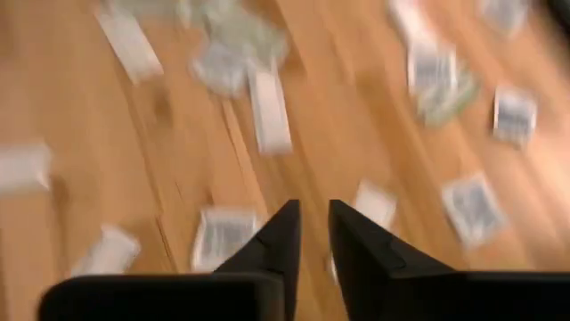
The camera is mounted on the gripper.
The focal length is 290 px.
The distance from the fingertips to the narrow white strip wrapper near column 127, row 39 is 301 millimeters.
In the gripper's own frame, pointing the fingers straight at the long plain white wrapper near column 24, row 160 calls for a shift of 256 millimeters to the left and 36 millimeters down.
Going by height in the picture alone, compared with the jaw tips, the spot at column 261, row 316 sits lower.
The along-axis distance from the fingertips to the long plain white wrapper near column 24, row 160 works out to 149 millimeters.
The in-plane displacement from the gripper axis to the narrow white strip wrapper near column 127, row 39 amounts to 183 millimeters to the left and 69 millimeters up.
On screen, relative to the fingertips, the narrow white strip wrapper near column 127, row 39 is higher.
